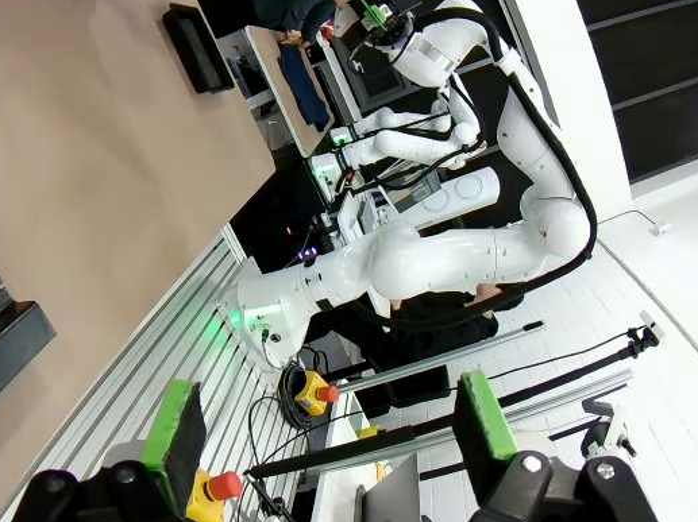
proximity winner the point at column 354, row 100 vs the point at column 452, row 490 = the point at column 452, row 490
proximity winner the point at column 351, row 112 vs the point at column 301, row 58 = the point at column 301, row 58
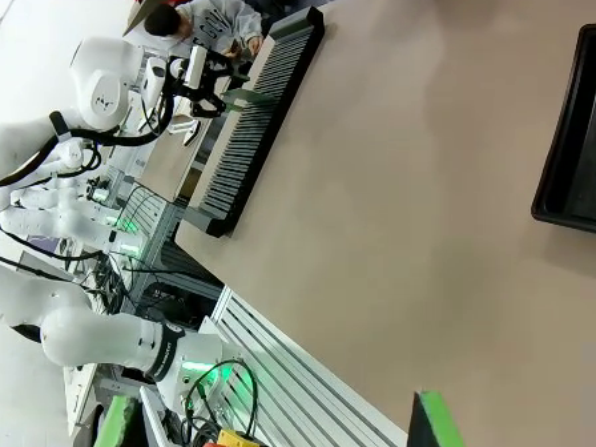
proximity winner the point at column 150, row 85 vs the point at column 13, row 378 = the point at column 150, row 85
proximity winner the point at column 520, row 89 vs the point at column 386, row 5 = the point at column 520, row 89
